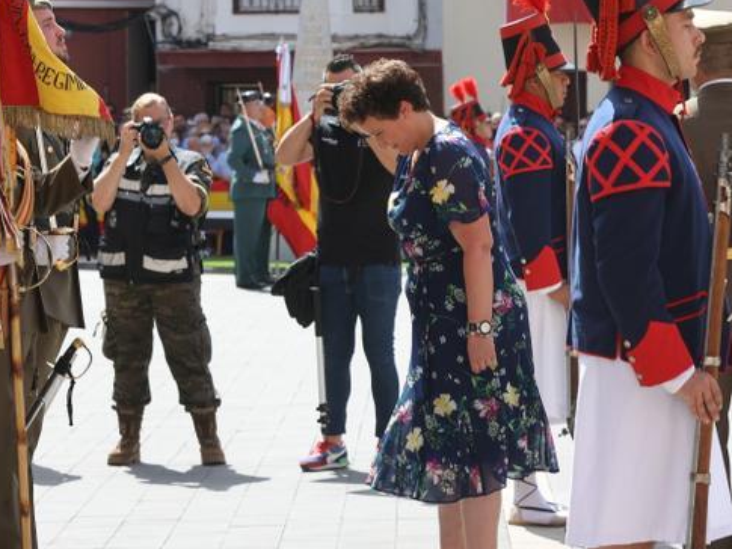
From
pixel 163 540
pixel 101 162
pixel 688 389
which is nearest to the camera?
pixel 688 389

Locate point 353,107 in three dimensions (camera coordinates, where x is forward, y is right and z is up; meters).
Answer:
(7.34, -0.04, 0.58)

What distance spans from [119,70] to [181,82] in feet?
7.54

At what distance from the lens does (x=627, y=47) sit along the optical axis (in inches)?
225

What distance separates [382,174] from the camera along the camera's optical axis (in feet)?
34.6

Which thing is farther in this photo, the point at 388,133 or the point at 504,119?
the point at 504,119

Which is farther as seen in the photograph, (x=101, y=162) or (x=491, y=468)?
(x=101, y=162)

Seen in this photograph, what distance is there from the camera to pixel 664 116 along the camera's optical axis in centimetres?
565

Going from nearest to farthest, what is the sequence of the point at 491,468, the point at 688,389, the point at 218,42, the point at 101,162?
the point at 688,389 < the point at 491,468 < the point at 101,162 < the point at 218,42

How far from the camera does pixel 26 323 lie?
7.62 metres

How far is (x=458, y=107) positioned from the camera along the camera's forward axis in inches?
478

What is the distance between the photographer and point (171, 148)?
10566 mm

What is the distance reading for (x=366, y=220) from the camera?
34.1 ft

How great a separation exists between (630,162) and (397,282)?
5070 mm

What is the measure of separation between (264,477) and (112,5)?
26177 millimetres

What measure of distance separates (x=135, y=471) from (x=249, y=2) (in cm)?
2345

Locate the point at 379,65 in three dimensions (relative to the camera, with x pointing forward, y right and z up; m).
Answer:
(7.40, 0.05, 0.73)

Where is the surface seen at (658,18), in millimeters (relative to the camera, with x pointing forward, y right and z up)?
(5663, 789, 690)

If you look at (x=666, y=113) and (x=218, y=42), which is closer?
(x=666, y=113)

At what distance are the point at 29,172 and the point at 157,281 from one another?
3.45 meters

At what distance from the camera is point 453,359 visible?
23.9 feet

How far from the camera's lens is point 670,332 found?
5431 millimetres

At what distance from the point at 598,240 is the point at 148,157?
5452 mm
